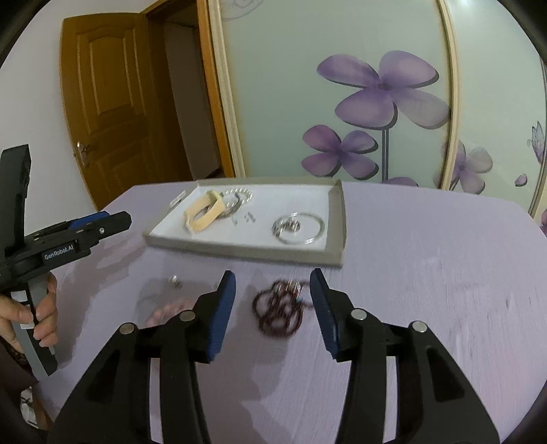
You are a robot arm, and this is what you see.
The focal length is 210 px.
What distance is the spot at column 368, row 142 from the camera at, in m?
=> 0.634 m
the spot at column 227, row 208 further than 0.2 m from cam
=> yep
What's the distance from my viewpoint to the spot at column 186, row 290, in m?
=> 0.223 m
Camera distance of the spot at column 177, row 58, in m?
=> 1.483 m
Who's closer to the camera, the spot at column 271, row 365 or the spot at column 427, row 134?
=> the spot at column 271, row 365
Distance between the spot at column 271, row 365 and the spot at column 186, row 290 please
Use m.
=> 0.132 m
